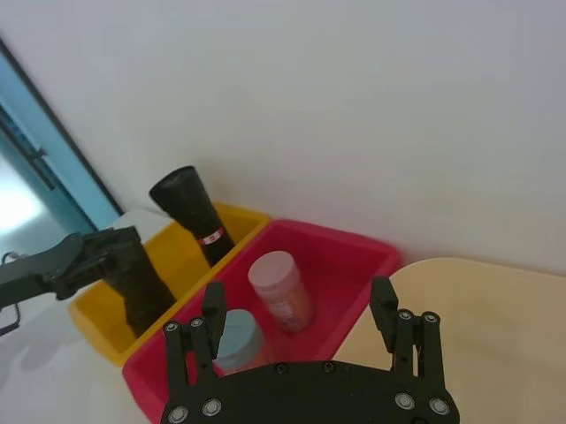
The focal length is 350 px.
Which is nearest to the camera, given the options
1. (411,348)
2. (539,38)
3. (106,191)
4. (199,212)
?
(411,348)

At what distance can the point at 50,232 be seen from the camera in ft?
5.91

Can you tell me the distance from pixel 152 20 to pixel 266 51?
165 mm

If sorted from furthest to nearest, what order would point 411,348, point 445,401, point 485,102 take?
point 485,102 > point 411,348 > point 445,401

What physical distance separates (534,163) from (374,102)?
0.12 meters

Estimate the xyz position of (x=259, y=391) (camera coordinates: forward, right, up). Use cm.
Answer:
(10.1, -0.7, -5.3)

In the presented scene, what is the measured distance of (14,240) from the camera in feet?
5.65

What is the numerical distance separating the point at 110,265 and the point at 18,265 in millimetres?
92

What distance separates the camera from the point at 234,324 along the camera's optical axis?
1.013 feet

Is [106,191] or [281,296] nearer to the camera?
[281,296]

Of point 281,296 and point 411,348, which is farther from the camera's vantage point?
point 281,296

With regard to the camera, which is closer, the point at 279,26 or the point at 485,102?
the point at 485,102

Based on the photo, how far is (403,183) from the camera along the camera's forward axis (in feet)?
0.99

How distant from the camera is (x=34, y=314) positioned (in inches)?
23.51

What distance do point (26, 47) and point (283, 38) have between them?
675 mm

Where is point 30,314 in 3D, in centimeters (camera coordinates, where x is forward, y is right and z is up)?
(60.3, -44.5, -17.9)

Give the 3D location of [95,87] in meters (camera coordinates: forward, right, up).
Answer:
(0.590, -0.323, 0.213)

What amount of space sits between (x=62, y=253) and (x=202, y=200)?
0.530 ft

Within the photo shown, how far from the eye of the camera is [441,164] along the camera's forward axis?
0.27m

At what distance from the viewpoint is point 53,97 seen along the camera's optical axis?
30.48 inches

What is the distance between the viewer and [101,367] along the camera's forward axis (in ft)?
1.48

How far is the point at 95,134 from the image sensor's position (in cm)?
74.2

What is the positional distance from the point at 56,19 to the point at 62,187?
4.476 ft
